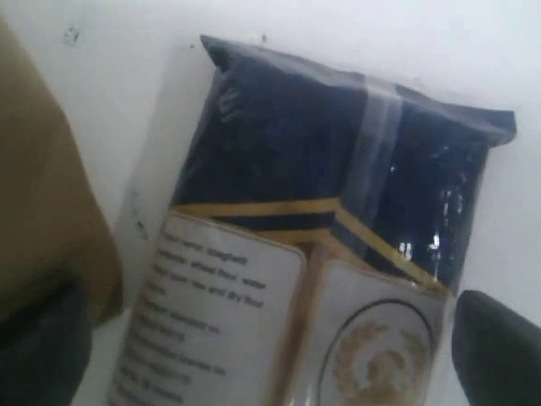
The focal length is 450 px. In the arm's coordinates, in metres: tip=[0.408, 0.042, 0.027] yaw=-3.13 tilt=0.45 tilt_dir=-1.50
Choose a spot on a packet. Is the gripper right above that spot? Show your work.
Packet: at (328, 175)
Spot straight below the gripper: (269, 320)
Offset right in the picture ≈ 0.014 m
Offset up in the picture ≈ 0.038 m
Picture right, in the arm's axes = (cos(yaw), sin(yaw)) = (cos(-3.13), sin(-3.13)) = (-1.000, -0.012)
Picture up, in the arm's axes = (-sin(yaw), cos(yaw)) = (0.012, -1.000)
Move = offset right * picture right + offset up * picture up = 0.014 * (-1.000, -0.012) + 0.038 * (0.012, -1.000) = (-0.014, -0.038) m
New position = tip + move = (0.408, 0.042) + (-0.014, -0.038) = (0.394, 0.004) m
Distance to move = sqrt((-0.014)^2 + (-0.038)^2) = 0.040 m
Lined up (within 0.02 m)? 0.040 >= 0.02, so no
